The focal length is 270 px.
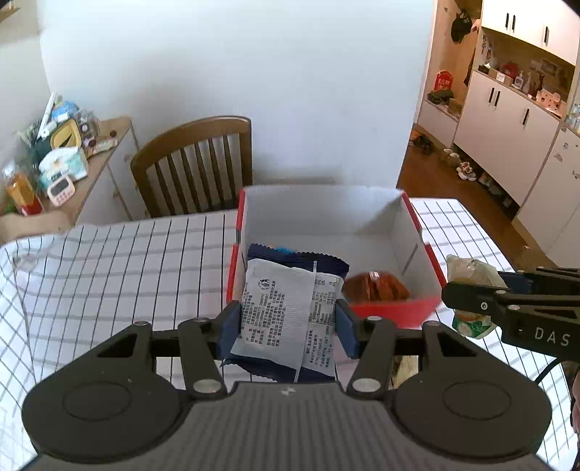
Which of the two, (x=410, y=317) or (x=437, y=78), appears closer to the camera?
(x=410, y=317)

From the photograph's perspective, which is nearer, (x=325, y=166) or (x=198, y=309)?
(x=198, y=309)

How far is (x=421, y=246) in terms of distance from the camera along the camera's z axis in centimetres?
37.0

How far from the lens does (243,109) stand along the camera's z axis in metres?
0.985

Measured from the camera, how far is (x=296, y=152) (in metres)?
1.180

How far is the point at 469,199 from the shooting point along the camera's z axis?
1874 mm

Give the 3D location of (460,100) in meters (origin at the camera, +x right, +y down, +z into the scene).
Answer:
(1.758, -1.424, 2.056)

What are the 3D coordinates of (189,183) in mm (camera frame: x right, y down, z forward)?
(-355, -211, 933)

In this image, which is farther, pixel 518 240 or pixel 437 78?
pixel 437 78

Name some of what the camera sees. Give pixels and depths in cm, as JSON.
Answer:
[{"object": "wooden chair", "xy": [196, 163], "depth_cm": 93.4}, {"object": "white printed label", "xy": [286, 312], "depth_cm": 13.7}, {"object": "orange-brown snack pack", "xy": [377, 286], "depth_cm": 36.9}]

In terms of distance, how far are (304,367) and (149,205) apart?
859mm

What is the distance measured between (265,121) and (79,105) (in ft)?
2.668

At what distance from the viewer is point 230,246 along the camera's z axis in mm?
487

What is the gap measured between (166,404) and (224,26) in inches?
41.49

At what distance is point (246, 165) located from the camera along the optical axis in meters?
1.009

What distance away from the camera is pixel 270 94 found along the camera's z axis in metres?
0.956

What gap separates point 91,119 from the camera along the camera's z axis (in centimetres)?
78.1

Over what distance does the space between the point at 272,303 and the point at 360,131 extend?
119.4 centimetres
